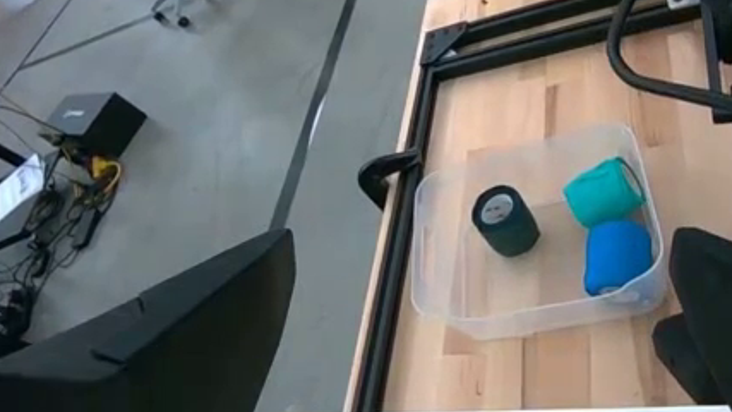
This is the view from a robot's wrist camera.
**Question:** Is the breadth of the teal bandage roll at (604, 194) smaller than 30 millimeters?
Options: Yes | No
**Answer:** No

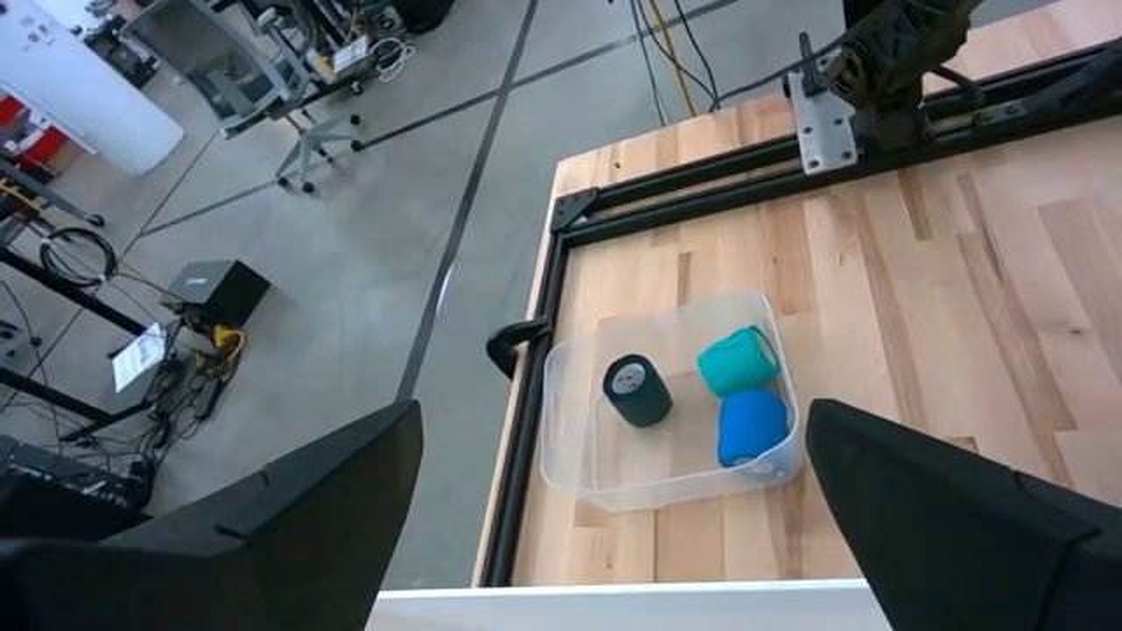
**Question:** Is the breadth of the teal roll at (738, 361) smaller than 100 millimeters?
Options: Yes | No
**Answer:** Yes

